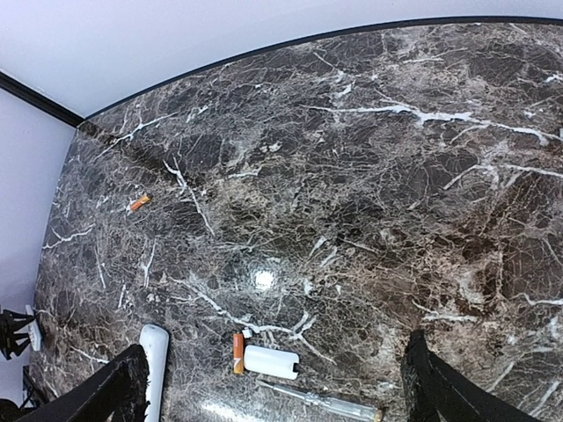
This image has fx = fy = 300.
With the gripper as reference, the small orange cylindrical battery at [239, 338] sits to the left.
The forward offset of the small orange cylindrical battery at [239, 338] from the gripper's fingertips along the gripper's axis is one hundred forty-four millimetres.
